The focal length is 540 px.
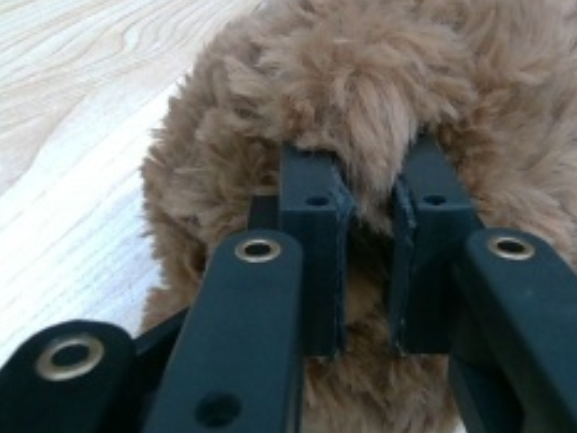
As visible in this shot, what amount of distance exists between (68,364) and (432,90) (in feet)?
0.25

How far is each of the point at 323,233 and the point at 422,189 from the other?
0.02 m

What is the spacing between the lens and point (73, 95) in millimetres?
237

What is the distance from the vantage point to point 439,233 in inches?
3.29

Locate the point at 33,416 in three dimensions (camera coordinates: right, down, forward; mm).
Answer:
(-26, 20, 56)

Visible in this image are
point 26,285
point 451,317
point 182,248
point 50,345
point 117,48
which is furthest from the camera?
point 117,48

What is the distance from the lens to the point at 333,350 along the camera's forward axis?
90 mm

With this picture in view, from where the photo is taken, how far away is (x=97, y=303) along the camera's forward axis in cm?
18.5

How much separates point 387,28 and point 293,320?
66mm

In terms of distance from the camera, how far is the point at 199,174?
0.388 ft

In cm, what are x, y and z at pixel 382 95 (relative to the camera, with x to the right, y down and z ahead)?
(1.8, -2.3, 9.8)

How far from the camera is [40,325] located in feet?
0.58

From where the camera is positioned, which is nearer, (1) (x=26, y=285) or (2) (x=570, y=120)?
(2) (x=570, y=120)

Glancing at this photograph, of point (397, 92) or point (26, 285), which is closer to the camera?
point (397, 92)

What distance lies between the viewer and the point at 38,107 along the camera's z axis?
230mm

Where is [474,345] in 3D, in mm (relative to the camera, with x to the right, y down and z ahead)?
(28, 19, 80)

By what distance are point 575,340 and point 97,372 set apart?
0.05 meters

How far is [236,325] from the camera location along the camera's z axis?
0.213ft

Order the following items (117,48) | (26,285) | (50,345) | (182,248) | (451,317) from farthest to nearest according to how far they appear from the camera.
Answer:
(117,48) → (26,285) → (182,248) → (451,317) → (50,345)

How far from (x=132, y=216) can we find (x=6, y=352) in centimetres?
6.2

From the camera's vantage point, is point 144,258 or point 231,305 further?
point 144,258

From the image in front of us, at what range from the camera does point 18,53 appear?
0.25 meters

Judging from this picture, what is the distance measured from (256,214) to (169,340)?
3.1cm
